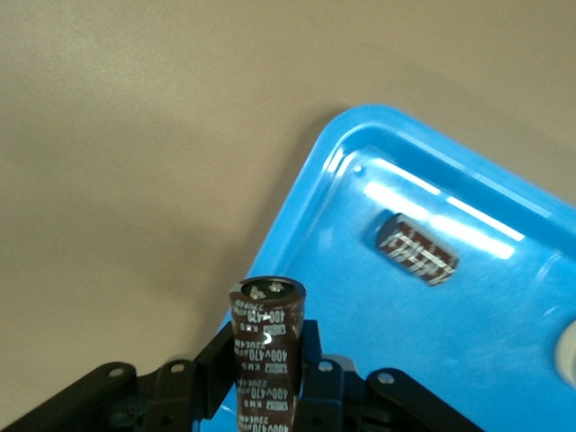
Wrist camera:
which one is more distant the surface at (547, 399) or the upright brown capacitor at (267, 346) the surface at (547, 399)
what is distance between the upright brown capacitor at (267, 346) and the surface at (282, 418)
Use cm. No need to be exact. 3 cm
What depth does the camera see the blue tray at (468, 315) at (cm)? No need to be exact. 25 cm
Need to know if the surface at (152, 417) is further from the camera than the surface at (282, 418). no
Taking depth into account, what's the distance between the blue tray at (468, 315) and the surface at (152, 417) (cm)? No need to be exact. 24 cm
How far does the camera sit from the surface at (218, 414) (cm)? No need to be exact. 25 cm
